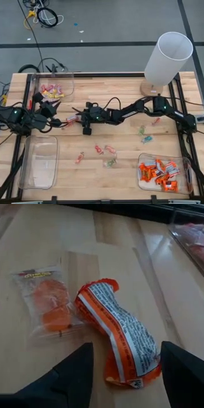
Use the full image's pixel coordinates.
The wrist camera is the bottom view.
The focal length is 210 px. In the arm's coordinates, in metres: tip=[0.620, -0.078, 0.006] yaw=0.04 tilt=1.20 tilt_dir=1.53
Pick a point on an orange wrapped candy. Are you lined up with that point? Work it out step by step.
Orange wrapped candy: pixel (116, 337)
Going straight down, the gripper lands at: (122, 349)
Gap right in the image ≈ -0.004 m
Gap up in the image ≈ 0.003 m
Image right, in the arm's axes = (cos(yaw), sin(yaw)) = (cos(0.04), sin(0.04)) = (0.999, 0.040)
Image up, in the arm's axes = (-sin(yaw), cos(yaw)) = (-0.040, 0.999)
Move = gap right × image right + gap up × image up = -0.004 × (0.999, 0.040) + 0.003 × (-0.040, 0.999) = (-0.004, 0.003) m
New position = tip + move = (0.620, -0.078) + (-0.004, 0.003) = (0.616, -0.075) m
Length of the move = √((-0.004)² + 0.003²) = 0.005 m
Lined up (within 0.02 m)? 0.005 < 0.02, so yes
